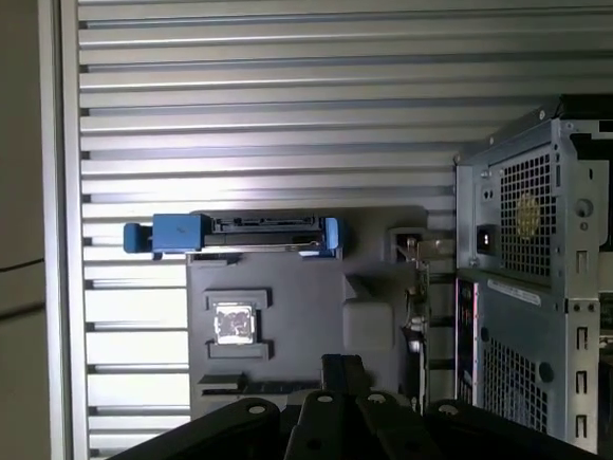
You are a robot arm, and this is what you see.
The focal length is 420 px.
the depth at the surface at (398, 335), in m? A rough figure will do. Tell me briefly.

The depth of the surface at (398, 335) is 0.36 m.

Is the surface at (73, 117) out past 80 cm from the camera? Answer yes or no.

no

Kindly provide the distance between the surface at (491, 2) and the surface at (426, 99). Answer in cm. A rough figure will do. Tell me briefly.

A string stretched from the surface at (491, 2) to the surface at (426, 99) would measure 10 cm.

